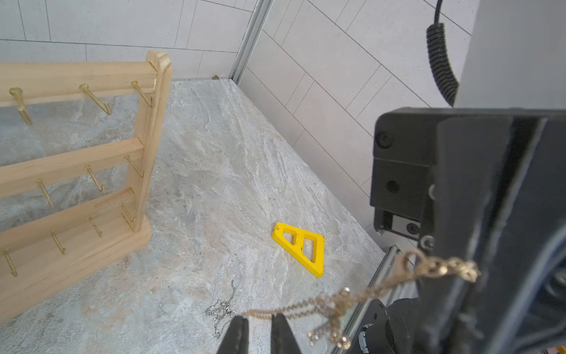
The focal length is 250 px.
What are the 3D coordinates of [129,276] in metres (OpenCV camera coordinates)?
(-0.224, 0.136, 0.342)

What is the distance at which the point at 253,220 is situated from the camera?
52.2 cm

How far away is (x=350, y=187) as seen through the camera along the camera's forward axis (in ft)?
2.46

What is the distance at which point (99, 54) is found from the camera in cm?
51.0

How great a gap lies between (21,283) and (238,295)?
28.5 centimetres

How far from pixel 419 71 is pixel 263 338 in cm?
60.1

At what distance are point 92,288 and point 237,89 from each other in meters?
0.65

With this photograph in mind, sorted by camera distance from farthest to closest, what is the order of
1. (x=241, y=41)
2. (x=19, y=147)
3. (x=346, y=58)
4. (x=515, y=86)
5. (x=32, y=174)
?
(x=241, y=41) > (x=346, y=58) > (x=19, y=147) > (x=32, y=174) > (x=515, y=86)

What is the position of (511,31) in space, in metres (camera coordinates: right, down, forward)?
(0.081, -0.049, 0.098)

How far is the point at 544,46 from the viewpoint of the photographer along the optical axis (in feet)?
0.30

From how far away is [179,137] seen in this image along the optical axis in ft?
1.81

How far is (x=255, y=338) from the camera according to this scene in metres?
0.39

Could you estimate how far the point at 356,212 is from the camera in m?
0.76

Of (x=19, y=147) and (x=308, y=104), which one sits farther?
(x=308, y=104)

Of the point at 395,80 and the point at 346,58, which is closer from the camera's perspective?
the point at 395,80

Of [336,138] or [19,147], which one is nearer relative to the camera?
[19,147]

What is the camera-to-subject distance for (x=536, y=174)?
2.74 inches

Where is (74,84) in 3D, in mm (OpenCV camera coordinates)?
(-154, -64, 171)

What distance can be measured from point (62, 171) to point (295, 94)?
644 millimetres

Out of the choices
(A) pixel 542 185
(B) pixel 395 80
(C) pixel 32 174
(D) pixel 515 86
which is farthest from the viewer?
(B) pixel 395 80

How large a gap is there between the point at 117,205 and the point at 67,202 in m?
0.12

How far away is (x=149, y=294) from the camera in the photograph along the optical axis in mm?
342

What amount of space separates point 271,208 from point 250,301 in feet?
0.67
